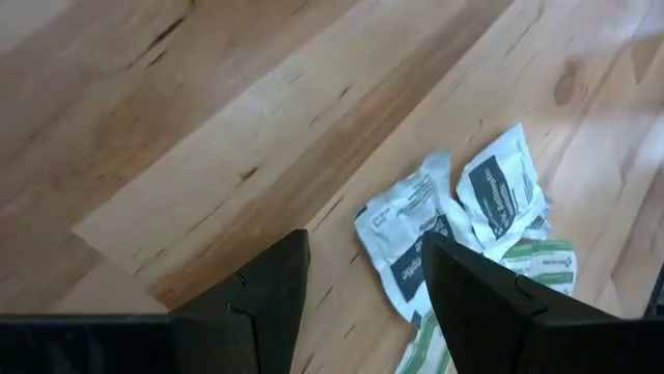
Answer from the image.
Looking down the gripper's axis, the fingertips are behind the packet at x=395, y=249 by 8 mm.
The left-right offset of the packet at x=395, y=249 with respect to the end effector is 11 mm to the right.
